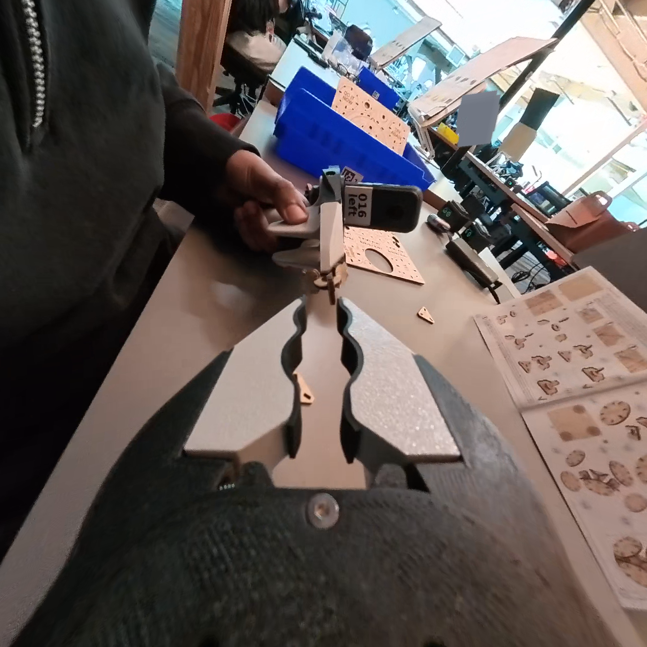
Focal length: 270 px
Give me the depth of the surface at 65,260. Report lengths in cm.
Answer:
That's 11.6 cm.
Let me know the depth of the surface at 268,346. Report lengths in cm.
Answer:
Estimated at 9.7 cm.
The surface at 646,77 — depth, in cm?
Answer:
Roughly 433.7 cm.
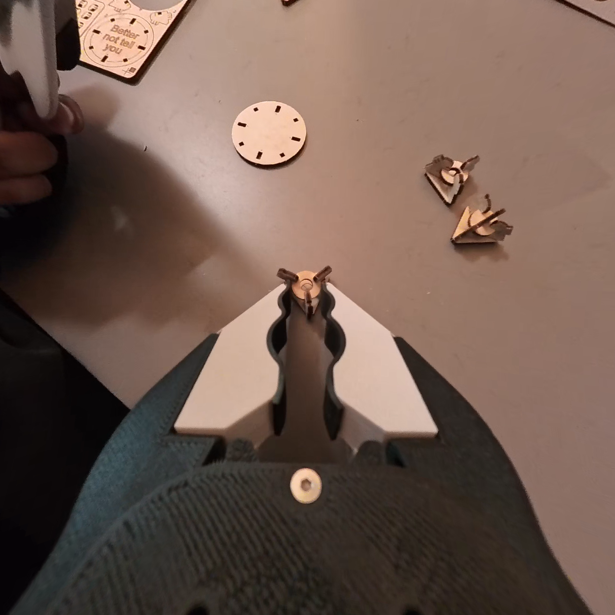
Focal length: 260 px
Give me the depth of the surface at 414,369. Report lengths in cm.
Answer:
That's 8.0 cm.
Let me know the depth of the surface at 418,332. Report lengths in cm.
Answer:
Estimated at 15.9 cm.
The surface at 387,53 — depth, in cm?
Answer:
Roughly 20.1 cm.
